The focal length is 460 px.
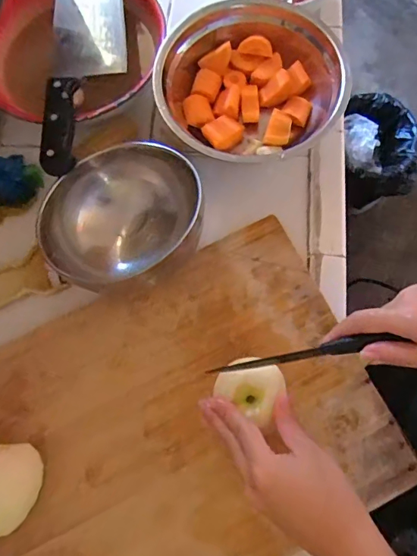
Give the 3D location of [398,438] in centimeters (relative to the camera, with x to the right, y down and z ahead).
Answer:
(16.8, 14.0, 41.1)

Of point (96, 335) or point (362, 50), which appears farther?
point (362, 50)

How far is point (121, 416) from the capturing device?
0.453m

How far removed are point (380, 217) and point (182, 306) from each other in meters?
0.959

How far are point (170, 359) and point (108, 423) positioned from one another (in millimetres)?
80

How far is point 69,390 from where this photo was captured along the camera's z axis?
0.465m

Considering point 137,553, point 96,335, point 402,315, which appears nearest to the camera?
point 402,315

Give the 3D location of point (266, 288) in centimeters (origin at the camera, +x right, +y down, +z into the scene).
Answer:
(5.9, 0.9, 46.3)

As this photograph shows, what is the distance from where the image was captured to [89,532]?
434 mm

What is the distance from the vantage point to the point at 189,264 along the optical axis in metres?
0.480

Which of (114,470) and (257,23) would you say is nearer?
(114,470)

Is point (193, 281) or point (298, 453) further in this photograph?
point (193, 281)

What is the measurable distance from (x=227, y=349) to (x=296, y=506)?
159mm

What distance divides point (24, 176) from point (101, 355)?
22.7 cm

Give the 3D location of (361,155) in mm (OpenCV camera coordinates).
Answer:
(363, -290, 1037)

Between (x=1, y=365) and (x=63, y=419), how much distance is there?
8.5 cm

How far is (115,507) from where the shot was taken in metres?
0.436

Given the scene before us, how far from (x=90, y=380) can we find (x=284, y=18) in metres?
0.444

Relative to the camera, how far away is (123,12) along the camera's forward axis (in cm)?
51.2

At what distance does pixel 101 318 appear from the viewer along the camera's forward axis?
479 mm

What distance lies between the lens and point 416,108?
133.9 centimetres

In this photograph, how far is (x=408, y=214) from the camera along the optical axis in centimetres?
125.4

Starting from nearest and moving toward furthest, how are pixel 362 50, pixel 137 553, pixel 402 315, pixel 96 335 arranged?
pixel 402 315 < pixel 137 553 < pixel 96 335 < pixel 362 50
